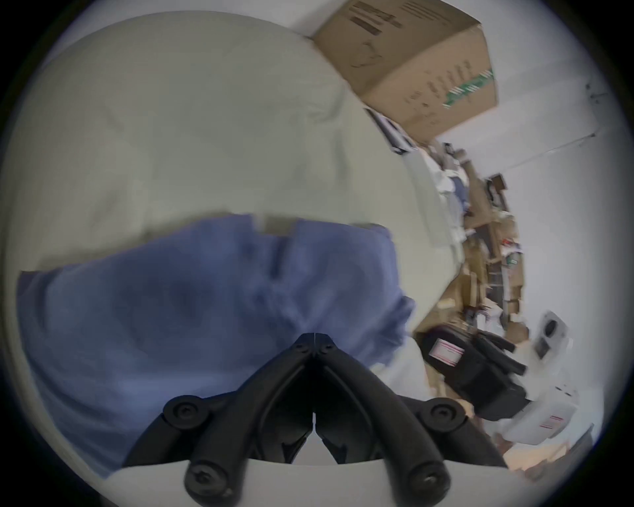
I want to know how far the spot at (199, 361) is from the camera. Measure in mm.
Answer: 97
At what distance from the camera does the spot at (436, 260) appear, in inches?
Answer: 16.5
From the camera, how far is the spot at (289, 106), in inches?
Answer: 8.9
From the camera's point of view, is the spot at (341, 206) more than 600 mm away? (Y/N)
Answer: N
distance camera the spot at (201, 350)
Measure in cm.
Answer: 9.9
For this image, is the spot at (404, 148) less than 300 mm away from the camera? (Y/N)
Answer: N
